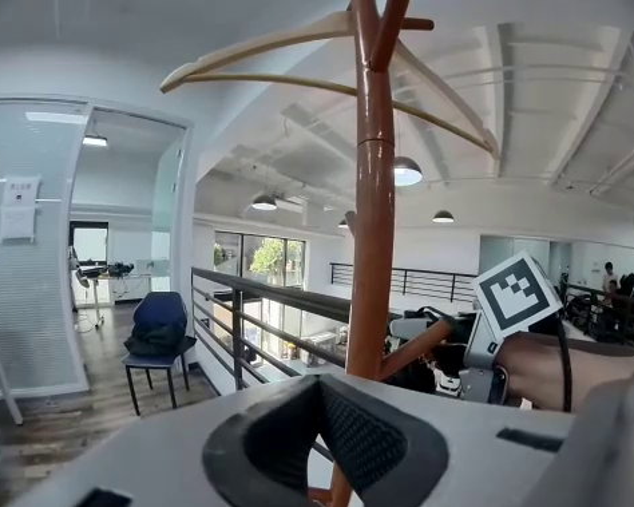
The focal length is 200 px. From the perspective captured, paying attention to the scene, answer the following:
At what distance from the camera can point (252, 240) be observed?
6.060m

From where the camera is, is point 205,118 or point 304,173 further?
point 304,173

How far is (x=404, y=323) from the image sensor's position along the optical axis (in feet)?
0.784

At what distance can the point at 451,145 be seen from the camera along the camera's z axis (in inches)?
140.70

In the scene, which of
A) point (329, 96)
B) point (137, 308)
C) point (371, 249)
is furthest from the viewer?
point (329, 96)

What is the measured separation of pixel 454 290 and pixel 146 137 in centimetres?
709.8

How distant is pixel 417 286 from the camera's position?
5881mm

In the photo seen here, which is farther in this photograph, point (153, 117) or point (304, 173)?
point (304, 173)

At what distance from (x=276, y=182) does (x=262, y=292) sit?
5075mm

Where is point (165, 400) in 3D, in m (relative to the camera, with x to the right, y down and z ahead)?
(-1.239, 1.162, 1.141)

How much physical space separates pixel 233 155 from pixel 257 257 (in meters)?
3.141

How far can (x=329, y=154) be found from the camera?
163.63 inches

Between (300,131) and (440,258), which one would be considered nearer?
(300,131)

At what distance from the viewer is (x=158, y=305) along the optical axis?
1329mm

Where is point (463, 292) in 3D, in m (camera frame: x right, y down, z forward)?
(4.190, 1.022, 4.988)

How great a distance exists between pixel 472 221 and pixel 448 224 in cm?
72.0

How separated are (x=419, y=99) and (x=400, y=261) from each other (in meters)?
4.714

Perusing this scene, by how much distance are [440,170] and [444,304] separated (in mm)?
3725

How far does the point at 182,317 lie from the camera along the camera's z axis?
133.7cm

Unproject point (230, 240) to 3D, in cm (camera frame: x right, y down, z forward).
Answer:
(-244.0, -41.1, 549.1)

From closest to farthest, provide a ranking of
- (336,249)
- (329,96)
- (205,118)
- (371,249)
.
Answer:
1. (371,249)
2. (205,118)
3. (329,96)
4. (336,249)

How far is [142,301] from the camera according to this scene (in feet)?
4.266

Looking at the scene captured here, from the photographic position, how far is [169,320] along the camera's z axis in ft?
4.227
